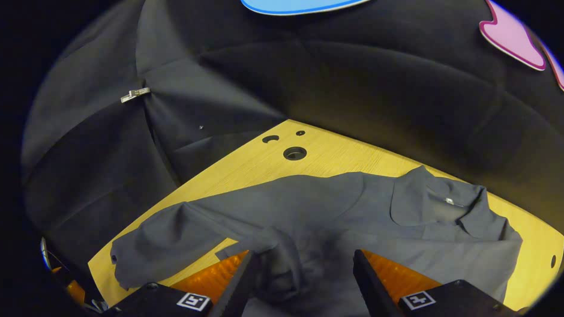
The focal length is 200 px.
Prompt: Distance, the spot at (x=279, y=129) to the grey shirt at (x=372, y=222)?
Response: 39.2 cm.

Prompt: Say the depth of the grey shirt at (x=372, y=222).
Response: 26.1 cm.

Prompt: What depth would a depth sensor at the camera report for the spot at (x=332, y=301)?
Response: 16.7 cm.

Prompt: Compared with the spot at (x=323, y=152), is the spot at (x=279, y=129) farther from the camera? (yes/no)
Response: Yes.

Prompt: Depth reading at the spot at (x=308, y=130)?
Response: 53.0 cm.

